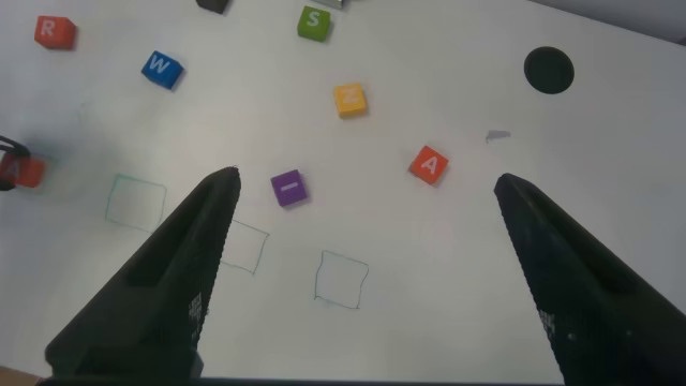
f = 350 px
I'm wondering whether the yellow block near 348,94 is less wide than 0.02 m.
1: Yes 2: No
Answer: 2
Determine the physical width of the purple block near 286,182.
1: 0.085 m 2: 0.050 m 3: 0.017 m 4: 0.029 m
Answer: 4
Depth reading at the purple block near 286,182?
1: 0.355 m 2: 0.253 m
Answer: 1
